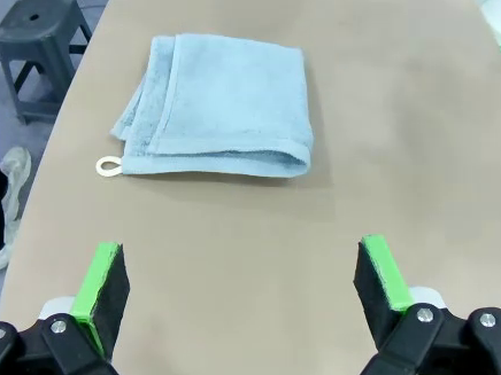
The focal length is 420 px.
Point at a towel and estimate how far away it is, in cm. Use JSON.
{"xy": [217, 104], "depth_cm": 45.6}
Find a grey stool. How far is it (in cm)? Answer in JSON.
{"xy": [37, 31], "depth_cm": 122.6}
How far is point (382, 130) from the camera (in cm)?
44.5
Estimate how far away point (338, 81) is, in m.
0.487
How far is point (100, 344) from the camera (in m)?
0.098
